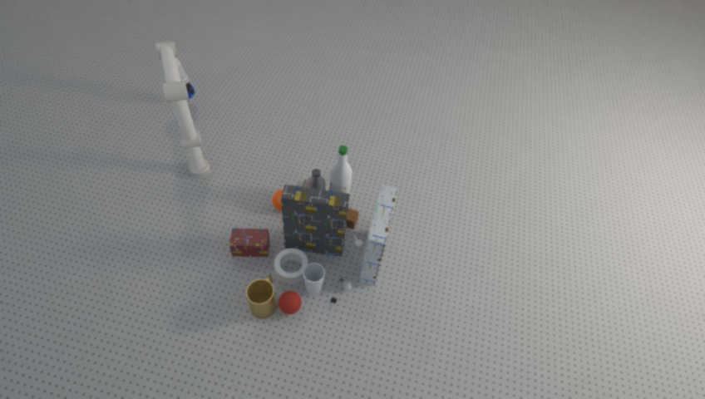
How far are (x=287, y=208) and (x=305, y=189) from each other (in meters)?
0.08

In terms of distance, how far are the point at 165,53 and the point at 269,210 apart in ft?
2.21

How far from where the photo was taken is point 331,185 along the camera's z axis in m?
1.56

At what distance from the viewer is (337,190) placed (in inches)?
61.27

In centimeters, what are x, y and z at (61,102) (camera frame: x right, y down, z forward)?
(-125.8, -41.9, 188.9)

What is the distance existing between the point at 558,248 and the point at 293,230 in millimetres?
984

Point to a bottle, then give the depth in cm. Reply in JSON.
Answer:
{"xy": [341, 173], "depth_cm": 149.5}

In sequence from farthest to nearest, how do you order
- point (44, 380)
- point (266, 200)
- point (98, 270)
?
1. point (266, 200)
2. point (98, 270)
3. point (44, 380)

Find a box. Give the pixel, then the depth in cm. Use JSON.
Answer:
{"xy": [377, 234], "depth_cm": 127.9}

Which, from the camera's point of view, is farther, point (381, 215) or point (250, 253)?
point (250, 253)

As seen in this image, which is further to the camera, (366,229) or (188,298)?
(366,229)

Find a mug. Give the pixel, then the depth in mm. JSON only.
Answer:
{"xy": [261, 295], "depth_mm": 1418}

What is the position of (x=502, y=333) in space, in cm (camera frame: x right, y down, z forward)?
(48.5, 43.4, 140.9)

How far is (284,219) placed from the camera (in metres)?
1.39

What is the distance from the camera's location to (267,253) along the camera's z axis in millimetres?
1488

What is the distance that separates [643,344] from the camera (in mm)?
1425

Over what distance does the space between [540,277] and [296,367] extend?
902 mm

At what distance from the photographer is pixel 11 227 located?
1501mm

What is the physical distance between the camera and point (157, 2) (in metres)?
2.43

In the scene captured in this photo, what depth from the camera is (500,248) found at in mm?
1611
